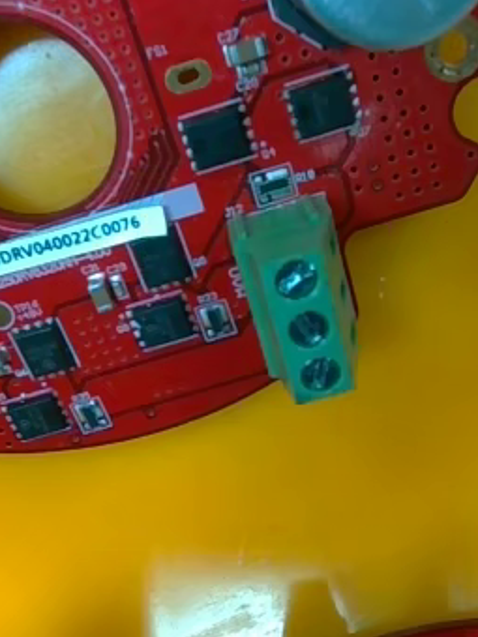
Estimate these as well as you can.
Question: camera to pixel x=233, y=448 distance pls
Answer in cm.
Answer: 9.1 cm

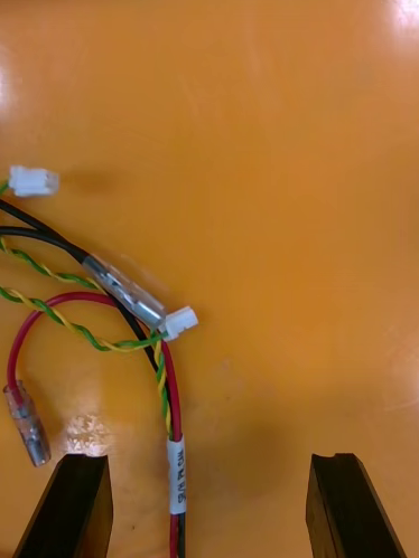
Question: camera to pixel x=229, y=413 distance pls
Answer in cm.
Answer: 11.8 cm

